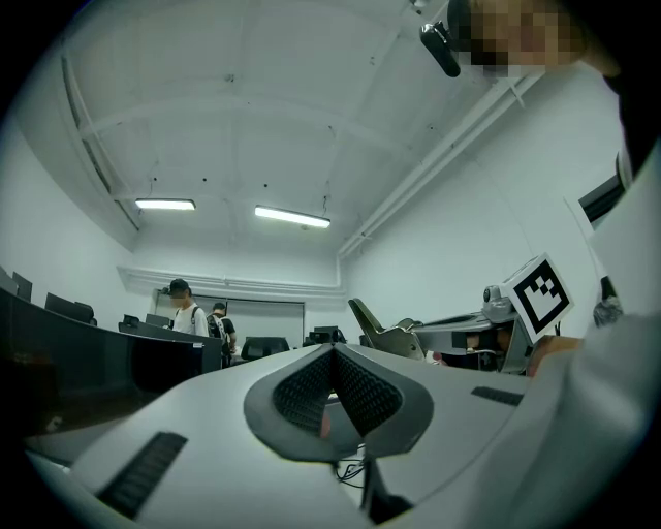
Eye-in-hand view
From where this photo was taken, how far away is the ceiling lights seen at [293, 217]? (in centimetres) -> 233.4 centimetres
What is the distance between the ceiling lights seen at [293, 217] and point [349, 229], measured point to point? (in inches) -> 61.2 inches
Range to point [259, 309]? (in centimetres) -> 332.8 centimetres
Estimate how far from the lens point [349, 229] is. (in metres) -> 3.505 metres
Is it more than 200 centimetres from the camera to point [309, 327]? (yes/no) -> yes
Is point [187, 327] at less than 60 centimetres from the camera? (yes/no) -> no
